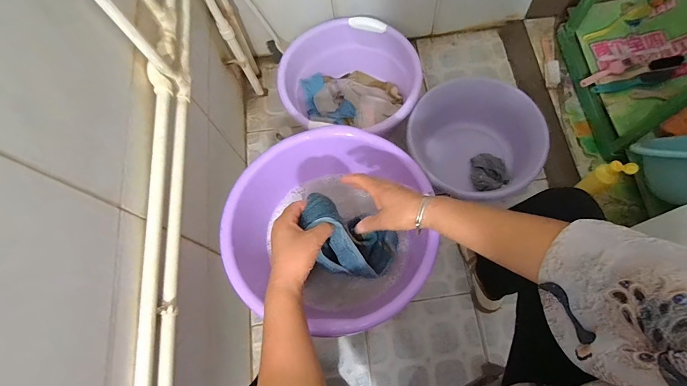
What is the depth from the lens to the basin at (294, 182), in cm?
63.1
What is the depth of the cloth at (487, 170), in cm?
97.2
